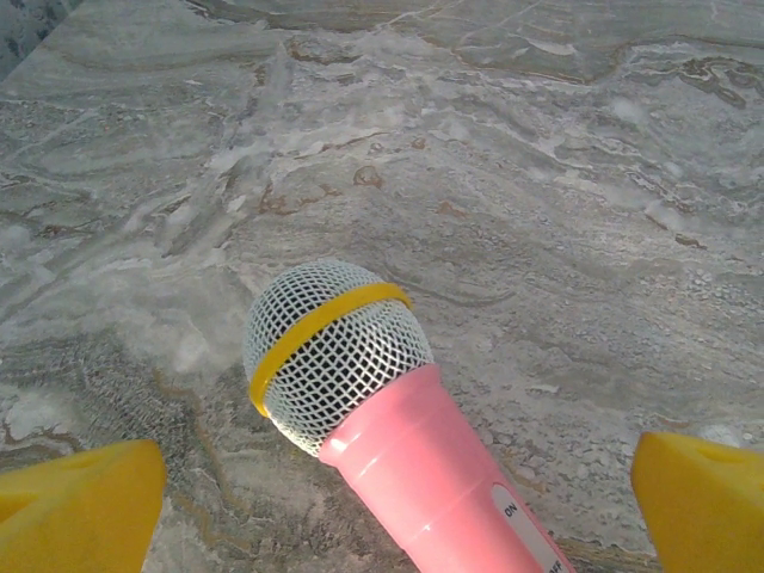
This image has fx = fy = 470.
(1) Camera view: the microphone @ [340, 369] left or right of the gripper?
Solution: Left
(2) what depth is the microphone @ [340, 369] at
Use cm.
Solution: 11.1 centimeters
